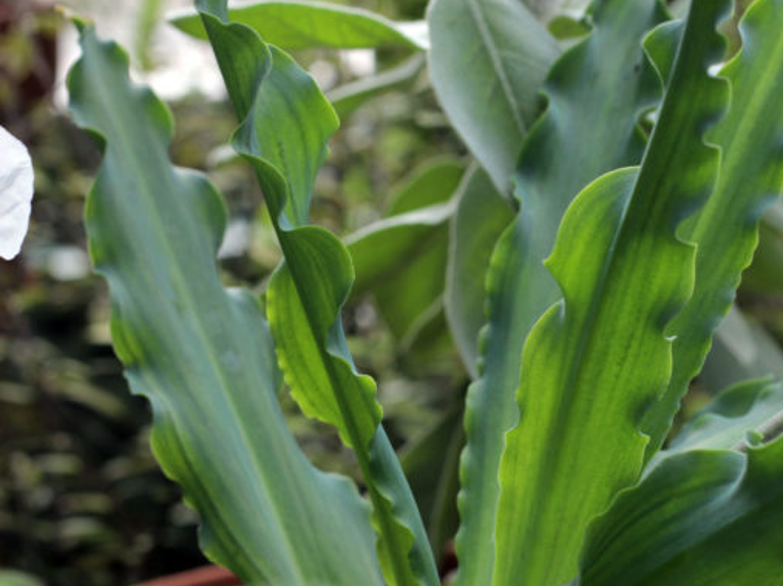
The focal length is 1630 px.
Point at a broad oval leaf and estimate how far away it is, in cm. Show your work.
Position in the image: (314, 25)
Endpoints: (172, 16), (425, 34)
Size in pixels = √((425 − 172)² + (34 − 16)²) = 254 px
Actual size ≈ 10.0 cm
Distance from the camera = focal length × actual size ÷ size in pixels = 1630 × 10.0 ÷ 254 = 64.2 cm
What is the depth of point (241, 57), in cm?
49.0
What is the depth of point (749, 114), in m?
0.55
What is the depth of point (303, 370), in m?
0.54
